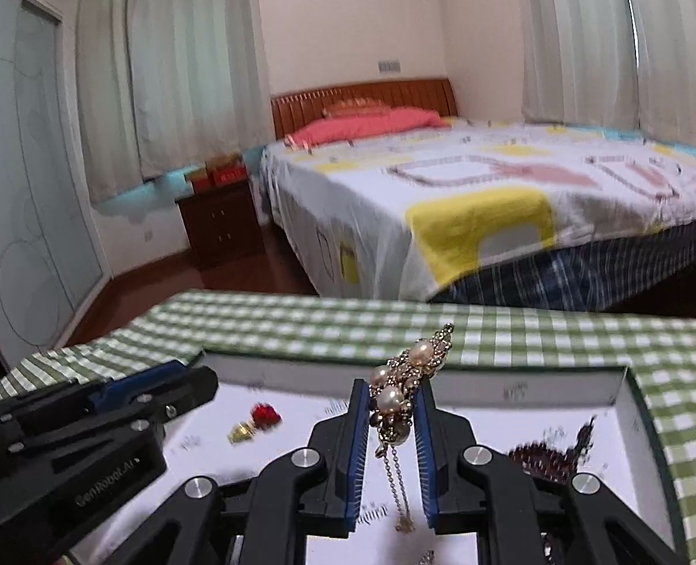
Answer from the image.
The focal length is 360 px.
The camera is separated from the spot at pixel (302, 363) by 256 mm.
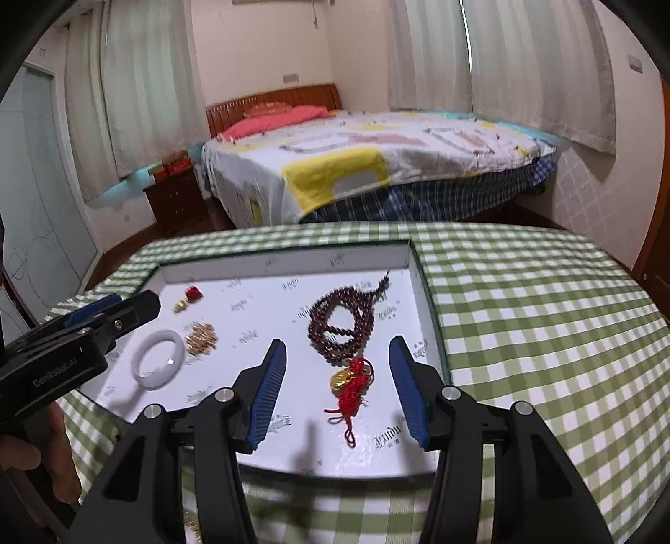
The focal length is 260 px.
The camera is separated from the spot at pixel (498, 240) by 320 mm.
